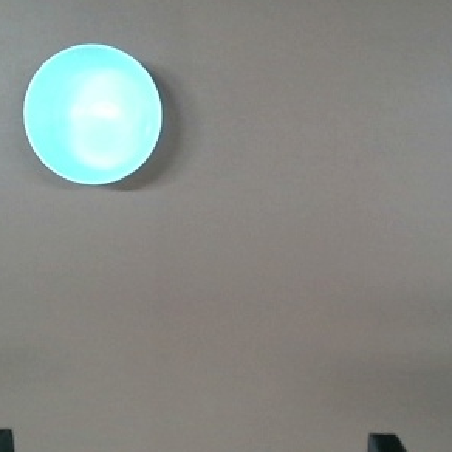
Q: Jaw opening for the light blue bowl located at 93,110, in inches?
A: Just about 4.7 inches.
